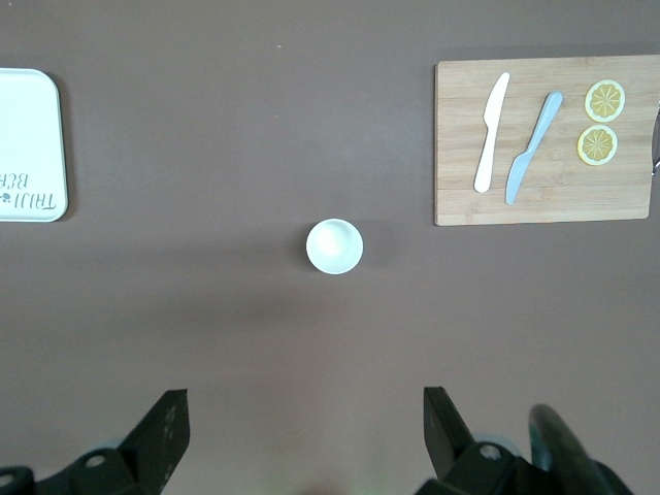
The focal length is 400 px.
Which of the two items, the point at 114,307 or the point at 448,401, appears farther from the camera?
the point at 114,307

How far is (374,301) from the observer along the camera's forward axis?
643mm

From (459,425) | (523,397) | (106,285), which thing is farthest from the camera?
(523,397)

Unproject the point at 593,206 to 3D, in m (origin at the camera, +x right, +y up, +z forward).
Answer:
(0.405, 0.066, 0.613)

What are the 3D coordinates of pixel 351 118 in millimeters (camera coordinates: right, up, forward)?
(28, 196, 597)

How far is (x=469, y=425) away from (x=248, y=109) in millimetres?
631

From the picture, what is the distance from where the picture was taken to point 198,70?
22.92 inches

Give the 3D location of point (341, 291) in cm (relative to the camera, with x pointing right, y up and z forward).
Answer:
(1.5, -6.7, 64.0)

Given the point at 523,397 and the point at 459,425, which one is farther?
the point at 523,397

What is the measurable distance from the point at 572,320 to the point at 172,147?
0.694 meters

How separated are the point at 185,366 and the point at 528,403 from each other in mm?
582

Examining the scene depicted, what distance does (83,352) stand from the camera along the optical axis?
2.128ft

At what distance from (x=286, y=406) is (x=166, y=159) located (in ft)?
1.452

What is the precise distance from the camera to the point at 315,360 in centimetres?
65.7

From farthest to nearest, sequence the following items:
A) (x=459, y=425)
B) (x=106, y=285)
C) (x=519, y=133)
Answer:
(x=106, y=285) > (x=519, y=133) > (x=459, y=425)

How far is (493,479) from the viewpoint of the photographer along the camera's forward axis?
0.309ft

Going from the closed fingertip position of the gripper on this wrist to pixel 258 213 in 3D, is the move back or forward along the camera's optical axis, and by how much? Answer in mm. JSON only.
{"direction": "forward", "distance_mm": 454}

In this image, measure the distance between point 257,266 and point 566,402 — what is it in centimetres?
57.2

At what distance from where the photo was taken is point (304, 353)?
65.5cm

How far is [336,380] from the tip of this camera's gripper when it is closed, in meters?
0.524

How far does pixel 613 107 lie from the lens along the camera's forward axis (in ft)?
1.931

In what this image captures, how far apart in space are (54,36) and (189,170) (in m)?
0.265

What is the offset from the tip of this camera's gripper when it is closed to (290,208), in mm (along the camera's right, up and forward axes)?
(-54, 122, 454)

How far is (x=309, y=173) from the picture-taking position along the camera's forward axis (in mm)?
610

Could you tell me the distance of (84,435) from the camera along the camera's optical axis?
672 millimetres

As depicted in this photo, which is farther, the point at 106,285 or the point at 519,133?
the point at 106,285

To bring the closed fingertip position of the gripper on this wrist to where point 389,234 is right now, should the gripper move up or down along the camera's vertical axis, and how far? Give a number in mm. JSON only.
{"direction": "up", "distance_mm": 82}
